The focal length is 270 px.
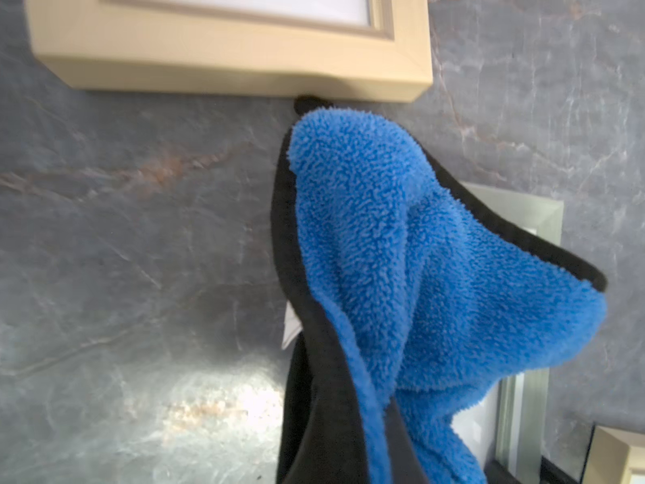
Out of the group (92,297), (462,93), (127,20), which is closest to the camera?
(127,20)

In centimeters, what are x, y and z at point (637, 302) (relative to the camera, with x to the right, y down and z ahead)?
(25.9, 4.7, 20.1)

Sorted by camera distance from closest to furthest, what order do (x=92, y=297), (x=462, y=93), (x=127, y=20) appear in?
(x=127, y=20) < (x=92, y=297) < (x=462, y=93)

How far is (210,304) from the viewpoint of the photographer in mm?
124

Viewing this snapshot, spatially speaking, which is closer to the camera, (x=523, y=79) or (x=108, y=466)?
(x=108, y=466)

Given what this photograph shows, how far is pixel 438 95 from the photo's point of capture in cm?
14.4

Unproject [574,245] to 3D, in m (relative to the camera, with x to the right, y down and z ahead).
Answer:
(0.180, 0.003, 0.178)

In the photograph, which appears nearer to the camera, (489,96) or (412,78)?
(412,78)

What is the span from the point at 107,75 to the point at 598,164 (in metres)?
0.287

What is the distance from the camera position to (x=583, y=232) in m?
0.179

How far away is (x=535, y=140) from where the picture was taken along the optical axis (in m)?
0.163

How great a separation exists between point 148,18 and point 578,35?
25.1cm

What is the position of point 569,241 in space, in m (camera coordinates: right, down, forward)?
(0.174, 0.000, 0.176)

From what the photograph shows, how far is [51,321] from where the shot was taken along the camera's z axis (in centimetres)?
11.1

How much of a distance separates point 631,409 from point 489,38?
29.7cm

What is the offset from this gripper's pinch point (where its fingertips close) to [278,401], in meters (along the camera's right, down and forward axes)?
(-0.029, 0.022, 0.038)

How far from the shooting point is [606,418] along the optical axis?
19.9 centimetres

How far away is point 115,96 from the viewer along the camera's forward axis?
111 millimetres

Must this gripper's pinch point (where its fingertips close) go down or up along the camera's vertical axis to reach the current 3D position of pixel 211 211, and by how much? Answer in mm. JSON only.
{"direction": "up", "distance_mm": 61}

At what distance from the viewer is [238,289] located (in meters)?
0.126

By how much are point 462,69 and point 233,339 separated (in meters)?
0.180

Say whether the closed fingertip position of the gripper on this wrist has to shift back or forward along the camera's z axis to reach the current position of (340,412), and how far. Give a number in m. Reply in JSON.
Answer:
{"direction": "back", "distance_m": 0.041}

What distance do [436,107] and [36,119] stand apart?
0.172 meters

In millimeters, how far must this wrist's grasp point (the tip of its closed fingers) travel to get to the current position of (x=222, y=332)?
61

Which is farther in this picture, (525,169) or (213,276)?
(525,169)

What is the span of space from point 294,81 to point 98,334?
12.2 cm

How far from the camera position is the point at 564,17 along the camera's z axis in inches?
6.45
